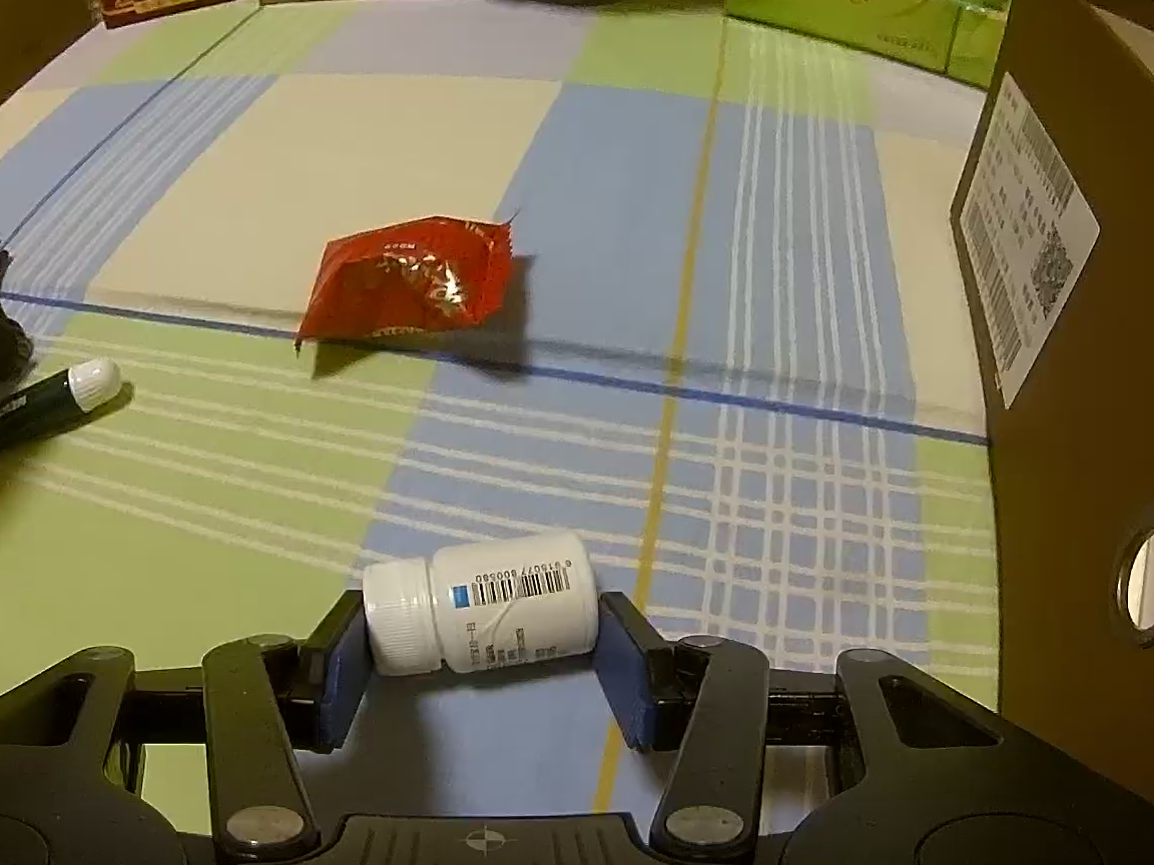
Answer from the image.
Query: What's the span of the red snack packet seen at (438, 271) along its longest direction in centimeters? A rough figure will do.
Result: 6 cm.
Query: What's the depth to the red snack packet seen at (438, 271) in centimeters? A rough figure will do.
Result: 21 cm.
Query: would the red snack packet seen at (438, 271) be more than 2 cm across
Reply YES or NO.
Result: YES.
